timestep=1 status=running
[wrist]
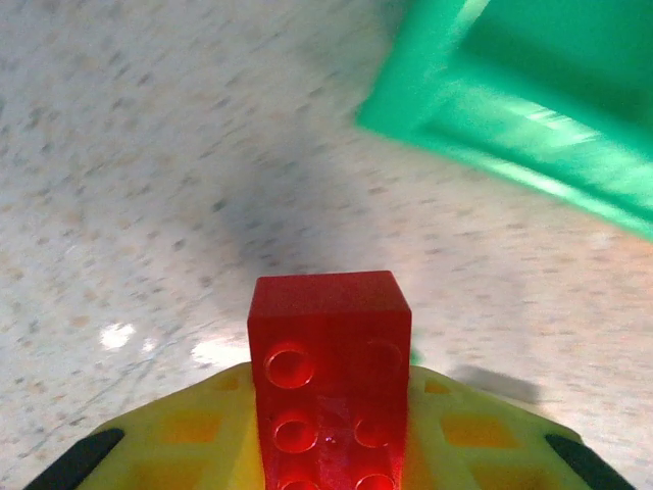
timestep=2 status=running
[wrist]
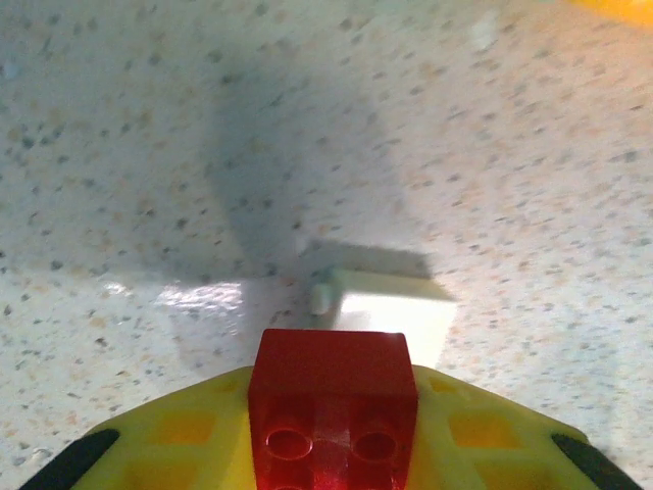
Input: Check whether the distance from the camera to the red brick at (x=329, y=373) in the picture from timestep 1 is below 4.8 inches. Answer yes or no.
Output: yes
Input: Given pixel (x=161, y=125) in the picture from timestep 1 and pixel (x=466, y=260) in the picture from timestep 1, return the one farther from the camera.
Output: pixel (x=466, y=260) in the picture from timestep 1
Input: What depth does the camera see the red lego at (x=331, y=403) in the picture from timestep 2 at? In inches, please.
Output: 2.9
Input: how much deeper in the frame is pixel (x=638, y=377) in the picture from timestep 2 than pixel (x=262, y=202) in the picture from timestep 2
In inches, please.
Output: 2.8
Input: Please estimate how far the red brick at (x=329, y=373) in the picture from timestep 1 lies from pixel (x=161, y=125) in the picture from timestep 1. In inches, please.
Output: 3.8
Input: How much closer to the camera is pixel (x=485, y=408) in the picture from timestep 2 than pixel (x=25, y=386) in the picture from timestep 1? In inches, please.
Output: 2.6
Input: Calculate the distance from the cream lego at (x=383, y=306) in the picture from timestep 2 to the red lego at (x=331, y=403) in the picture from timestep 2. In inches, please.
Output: 1.9
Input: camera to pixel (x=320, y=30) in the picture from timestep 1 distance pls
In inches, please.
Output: 5.0
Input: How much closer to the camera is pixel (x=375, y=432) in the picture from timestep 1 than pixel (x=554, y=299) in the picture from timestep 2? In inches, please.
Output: 3.0
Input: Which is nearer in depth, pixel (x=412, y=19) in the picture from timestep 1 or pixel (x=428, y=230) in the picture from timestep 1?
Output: pixel (x=412, y=19) in the picture from timestep 1
